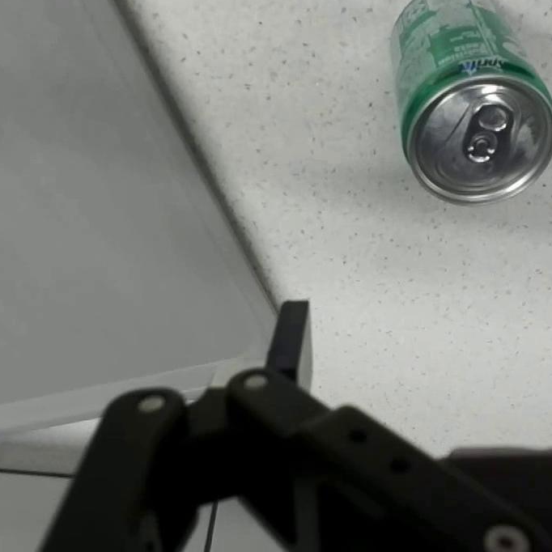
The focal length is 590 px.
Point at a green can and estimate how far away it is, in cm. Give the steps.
Location: (473, 97)
Endpoints: (397, 102), (545, 85)
Apparent size = sqrt((545 - 397)^2 + (102 - 85)^2) = 149 px
Real size: about 5.3 cm
Depth = focal length * real size / apparent size = 590 * 5.3 / 149 = 21.0 cm
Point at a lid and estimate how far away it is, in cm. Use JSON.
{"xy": [481, 140], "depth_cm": 21.3}
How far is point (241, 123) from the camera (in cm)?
32.0
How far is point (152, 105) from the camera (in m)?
0.293
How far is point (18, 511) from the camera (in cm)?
51.1
